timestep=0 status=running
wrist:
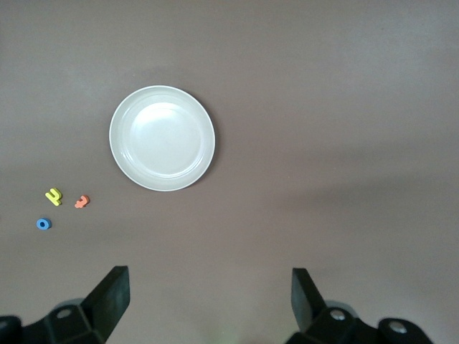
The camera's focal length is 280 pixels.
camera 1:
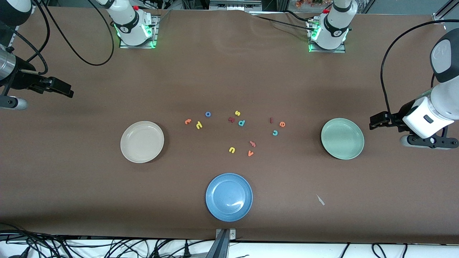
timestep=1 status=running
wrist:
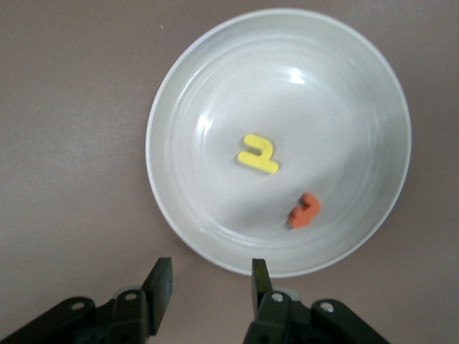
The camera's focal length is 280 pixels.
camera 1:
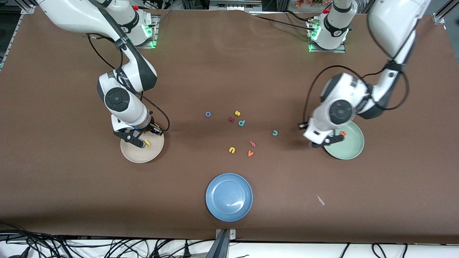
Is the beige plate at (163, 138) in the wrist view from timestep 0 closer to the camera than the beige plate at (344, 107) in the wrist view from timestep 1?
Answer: no
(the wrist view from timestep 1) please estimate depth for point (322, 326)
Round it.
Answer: 4 inches
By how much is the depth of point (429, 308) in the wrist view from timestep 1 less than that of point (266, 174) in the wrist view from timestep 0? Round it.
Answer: 12 inches
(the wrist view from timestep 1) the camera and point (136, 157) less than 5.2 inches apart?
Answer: no
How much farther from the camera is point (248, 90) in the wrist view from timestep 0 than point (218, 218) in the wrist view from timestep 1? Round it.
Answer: 11 inches
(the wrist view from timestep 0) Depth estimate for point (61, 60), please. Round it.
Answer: 20 inches
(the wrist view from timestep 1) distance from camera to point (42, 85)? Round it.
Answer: 8 inches
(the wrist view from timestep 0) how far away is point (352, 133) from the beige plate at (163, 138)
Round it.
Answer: 14 inches
